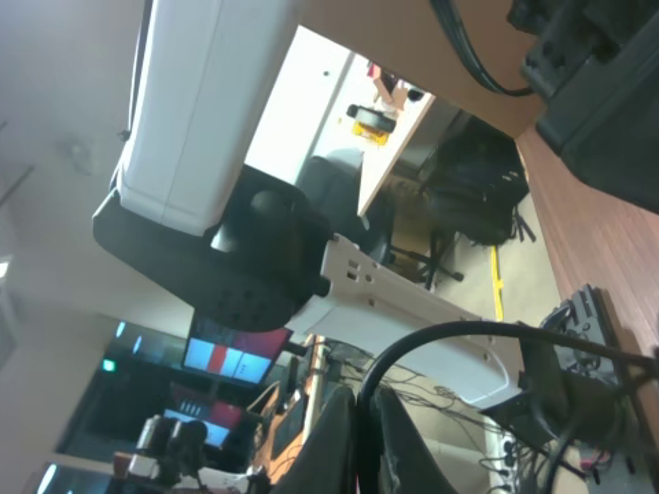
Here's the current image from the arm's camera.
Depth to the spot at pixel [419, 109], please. 185.7 centimetres
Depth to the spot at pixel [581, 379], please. 41.0 centimetres
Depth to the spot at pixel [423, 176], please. 234.3 centimetres
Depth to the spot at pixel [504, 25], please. 67.0 centimetres
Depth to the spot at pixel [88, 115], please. 268.0 centimetres
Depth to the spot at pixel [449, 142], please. 220.3 centimetres
